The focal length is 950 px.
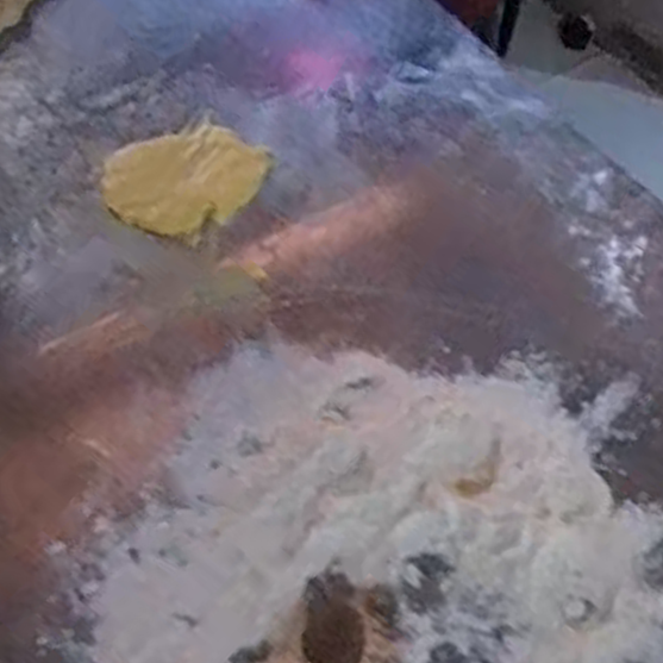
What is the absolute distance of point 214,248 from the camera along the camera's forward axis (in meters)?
0.72

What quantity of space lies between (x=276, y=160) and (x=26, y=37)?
0.27m

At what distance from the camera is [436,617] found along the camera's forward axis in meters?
0.59

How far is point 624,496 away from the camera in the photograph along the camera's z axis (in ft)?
2.09

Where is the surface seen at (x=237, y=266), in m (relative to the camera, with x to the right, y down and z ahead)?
(-0.071, -0.049, 0.713)

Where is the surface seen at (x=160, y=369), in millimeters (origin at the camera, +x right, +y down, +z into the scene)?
(-120, 27, 666)

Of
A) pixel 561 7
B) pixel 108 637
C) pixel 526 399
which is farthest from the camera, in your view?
pixel 561 7

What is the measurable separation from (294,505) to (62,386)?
0.18 metres

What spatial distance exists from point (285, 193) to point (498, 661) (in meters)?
0.38

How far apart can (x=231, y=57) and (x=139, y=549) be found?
1.451 ft

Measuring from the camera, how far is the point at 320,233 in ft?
2.40

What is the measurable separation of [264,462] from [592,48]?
68.47 inches

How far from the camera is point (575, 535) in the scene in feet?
2.00

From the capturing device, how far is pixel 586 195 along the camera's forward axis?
0.77m

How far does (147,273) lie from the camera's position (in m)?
0.71

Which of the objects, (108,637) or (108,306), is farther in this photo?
(108,306)

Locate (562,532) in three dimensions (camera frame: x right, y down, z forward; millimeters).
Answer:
(145, 127, 609)

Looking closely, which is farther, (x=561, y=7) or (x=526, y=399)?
(x=561, y=7)

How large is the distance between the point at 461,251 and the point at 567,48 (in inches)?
62.78

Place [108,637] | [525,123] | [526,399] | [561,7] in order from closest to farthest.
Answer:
[108,637]
[526,399]
[525,123]
[561,7]

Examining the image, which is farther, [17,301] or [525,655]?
[17,301]

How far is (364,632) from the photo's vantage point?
1.899 ft

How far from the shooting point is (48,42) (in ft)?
2.76
